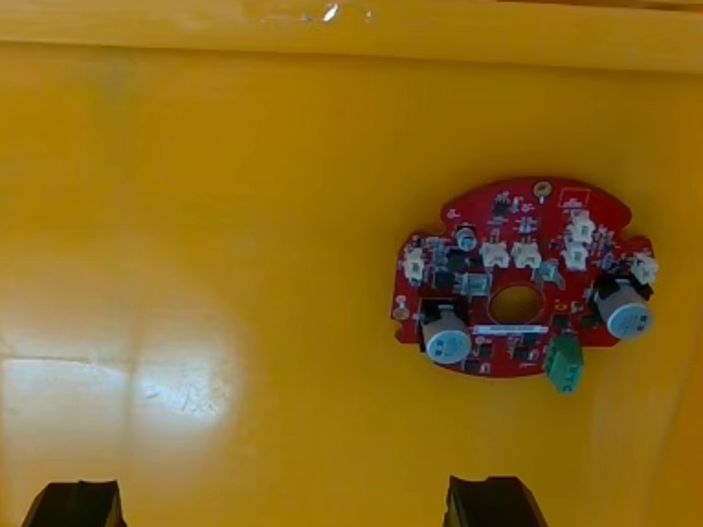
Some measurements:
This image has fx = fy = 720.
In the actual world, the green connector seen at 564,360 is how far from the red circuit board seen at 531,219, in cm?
6.1 cm

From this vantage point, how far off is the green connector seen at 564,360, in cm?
26.6 cm

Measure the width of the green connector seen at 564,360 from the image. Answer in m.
0.013 m

